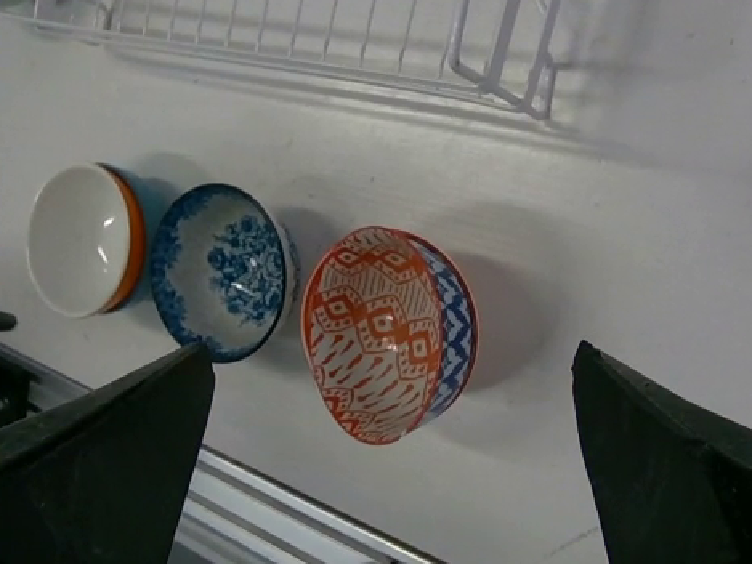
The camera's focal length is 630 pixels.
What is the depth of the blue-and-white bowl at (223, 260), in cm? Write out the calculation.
Real size ~ 10.8 cm
Opposite edges: (164, 218), (275, 329)
Apparent size = sqrt((275 - 164)**2 + (329 - 218)**2) = 157 px
Distance from the camera = focal length * real size / apparent size = 630 * 10.8 / 157 = 43.3 cm
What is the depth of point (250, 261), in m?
0.459
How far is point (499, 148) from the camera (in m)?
0.380
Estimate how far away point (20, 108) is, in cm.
58.7
